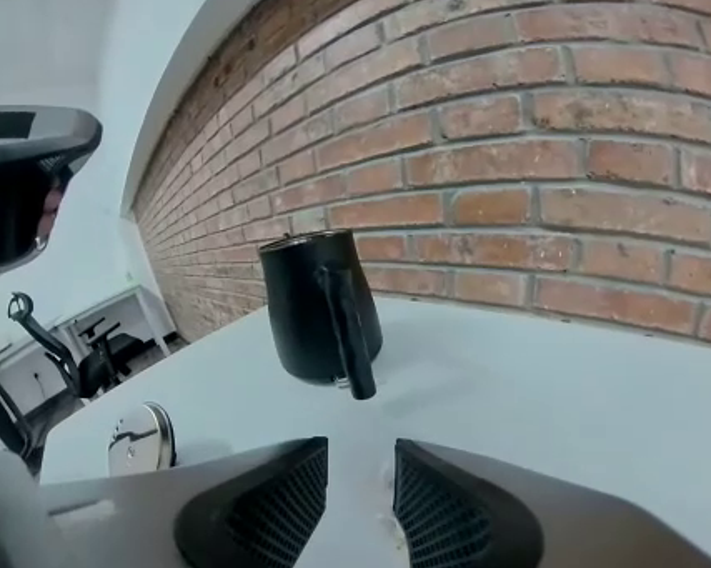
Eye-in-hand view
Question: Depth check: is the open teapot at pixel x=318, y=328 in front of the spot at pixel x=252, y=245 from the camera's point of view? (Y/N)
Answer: Y

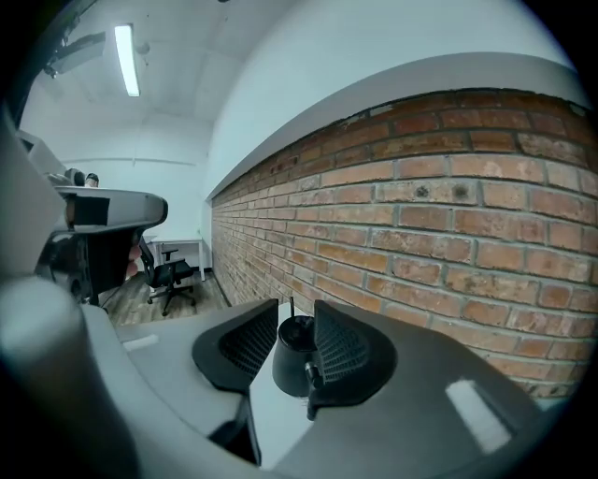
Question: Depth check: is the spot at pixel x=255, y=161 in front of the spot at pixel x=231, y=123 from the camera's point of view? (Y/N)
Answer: Y

